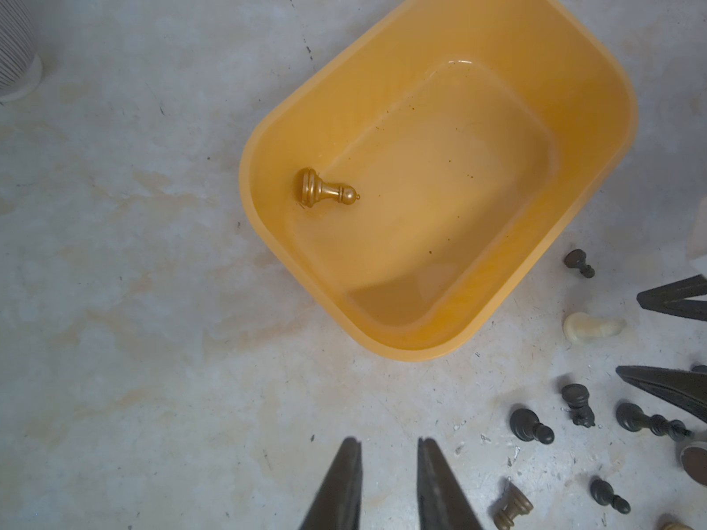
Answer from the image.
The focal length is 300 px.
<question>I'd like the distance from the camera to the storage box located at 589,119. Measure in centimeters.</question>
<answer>20.9 centimeters</answer>
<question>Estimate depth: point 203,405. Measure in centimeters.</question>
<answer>20.6 centimeters</answer>
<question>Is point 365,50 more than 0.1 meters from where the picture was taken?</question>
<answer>yes</answer>
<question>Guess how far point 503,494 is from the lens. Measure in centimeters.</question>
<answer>19.6 centimeters</answer>
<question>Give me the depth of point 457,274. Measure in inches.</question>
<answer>8.7 inches</answer>
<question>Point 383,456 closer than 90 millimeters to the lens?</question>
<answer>no</answer>
